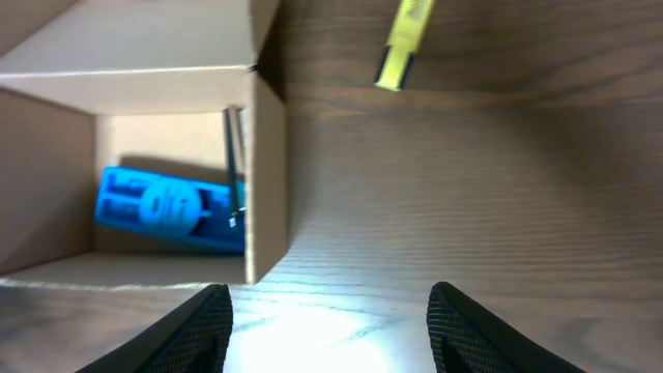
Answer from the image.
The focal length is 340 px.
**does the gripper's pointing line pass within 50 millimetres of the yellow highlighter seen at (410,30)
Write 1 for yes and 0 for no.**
0

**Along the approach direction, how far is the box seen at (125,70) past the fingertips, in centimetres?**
Around 15.0 centimetres.

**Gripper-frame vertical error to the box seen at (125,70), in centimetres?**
Up by 4.9 centimetres.

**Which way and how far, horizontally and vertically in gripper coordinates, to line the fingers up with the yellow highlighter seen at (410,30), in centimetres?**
Right by 6.7 centimetres and up by 7.3 centimetres.

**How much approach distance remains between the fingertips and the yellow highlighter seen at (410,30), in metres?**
Around 0.238 metres.

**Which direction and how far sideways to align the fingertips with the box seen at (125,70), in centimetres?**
Left by 13.0 centimetres.

